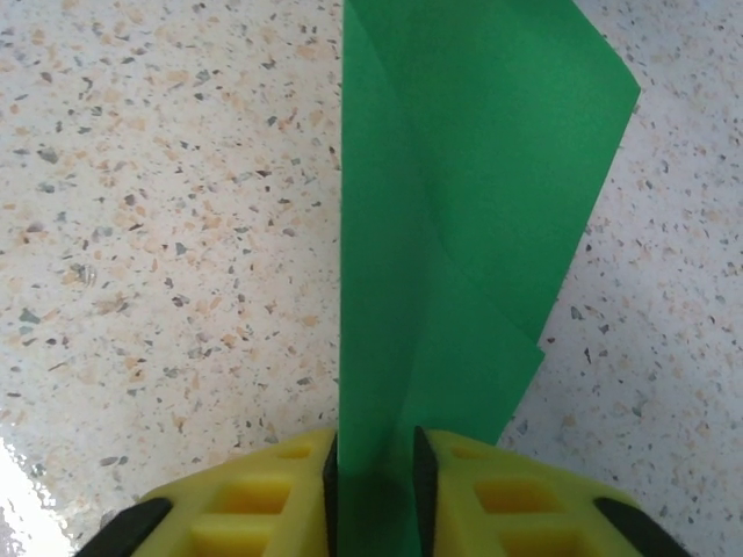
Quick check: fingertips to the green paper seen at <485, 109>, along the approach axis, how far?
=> 0.075 m
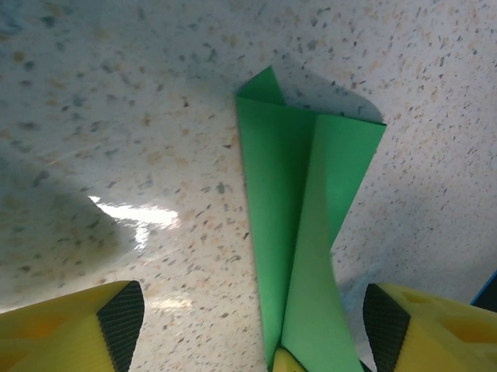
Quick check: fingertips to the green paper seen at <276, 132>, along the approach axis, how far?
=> 0.038 m
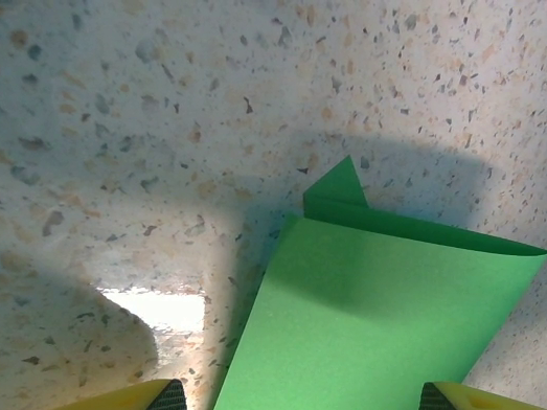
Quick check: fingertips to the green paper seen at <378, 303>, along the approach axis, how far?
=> 0.036 m
